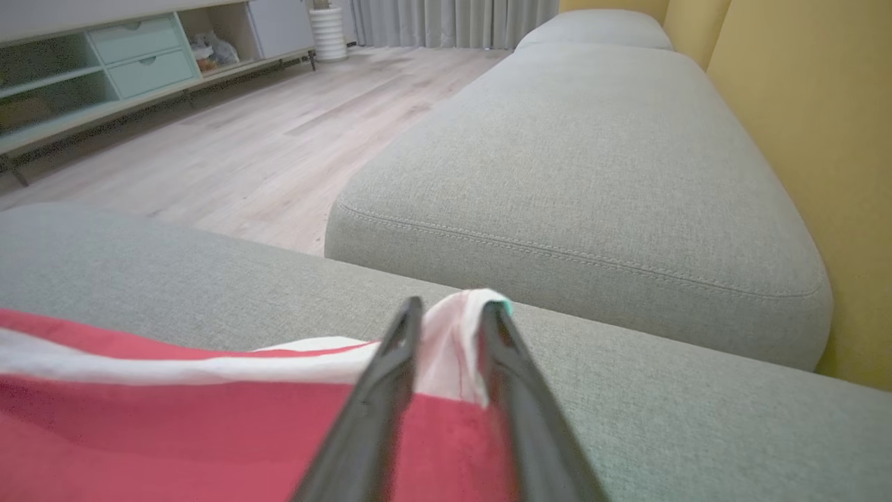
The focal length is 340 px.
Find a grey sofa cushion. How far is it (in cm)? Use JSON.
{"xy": [577, 190], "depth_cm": 37.4}
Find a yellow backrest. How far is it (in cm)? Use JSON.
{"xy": [800, 63], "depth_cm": 48.8}
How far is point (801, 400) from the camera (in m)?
0.183
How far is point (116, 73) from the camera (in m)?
1.496
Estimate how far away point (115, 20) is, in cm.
142.3
